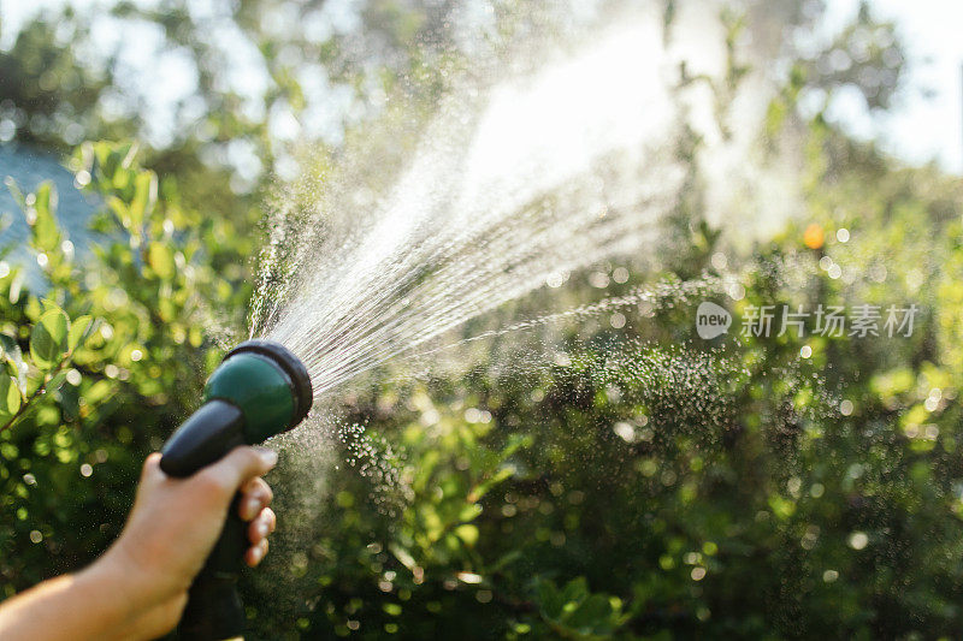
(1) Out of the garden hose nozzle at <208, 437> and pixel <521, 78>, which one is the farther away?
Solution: pixel <521, 78>
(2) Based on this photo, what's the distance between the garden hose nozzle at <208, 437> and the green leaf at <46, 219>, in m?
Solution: roughly 0.319 m
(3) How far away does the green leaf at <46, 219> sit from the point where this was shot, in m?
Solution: roughly 0.700 m
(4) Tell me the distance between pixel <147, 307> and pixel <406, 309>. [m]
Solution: roughly 0.238 m
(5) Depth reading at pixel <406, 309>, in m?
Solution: roughly 0.747 m
